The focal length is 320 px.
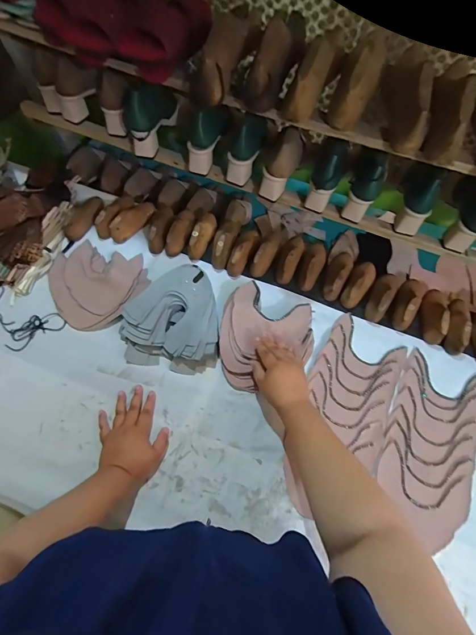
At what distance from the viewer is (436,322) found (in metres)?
0.695

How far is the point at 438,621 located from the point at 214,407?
0.437 metres

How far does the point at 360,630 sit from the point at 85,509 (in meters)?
0.393

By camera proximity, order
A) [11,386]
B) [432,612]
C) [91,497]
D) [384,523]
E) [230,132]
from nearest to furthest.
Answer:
1. [432,612]
2. [384,523]
3. [91,497]
4. [11,386]
5. [230,132]

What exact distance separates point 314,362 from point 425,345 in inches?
10.05

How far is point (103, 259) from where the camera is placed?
0.784 meters

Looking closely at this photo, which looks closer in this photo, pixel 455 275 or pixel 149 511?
pixel 149 511

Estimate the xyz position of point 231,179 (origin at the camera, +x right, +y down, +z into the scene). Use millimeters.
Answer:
(-15, -313, 734)

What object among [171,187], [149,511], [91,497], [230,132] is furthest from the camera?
[171,187]

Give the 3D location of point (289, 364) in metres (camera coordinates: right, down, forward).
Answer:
(0.092, 0.084, 0.582)

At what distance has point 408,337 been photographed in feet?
2.366

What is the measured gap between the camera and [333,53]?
560mm

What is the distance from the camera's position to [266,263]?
76.3cm

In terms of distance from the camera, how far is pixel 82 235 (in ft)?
2.666

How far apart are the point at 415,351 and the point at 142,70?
77.7cm

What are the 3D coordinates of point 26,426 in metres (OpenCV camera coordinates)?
(-0.402, 0.207, 0.619)

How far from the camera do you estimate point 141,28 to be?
1.800 ft

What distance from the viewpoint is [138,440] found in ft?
1.932

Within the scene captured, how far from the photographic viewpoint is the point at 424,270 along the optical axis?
984mm

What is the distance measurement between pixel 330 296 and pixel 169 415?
1.413 ft

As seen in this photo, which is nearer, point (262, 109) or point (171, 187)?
point (262, 109)

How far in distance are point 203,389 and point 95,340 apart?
0.256 m

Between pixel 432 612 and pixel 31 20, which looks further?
pixel 31 20
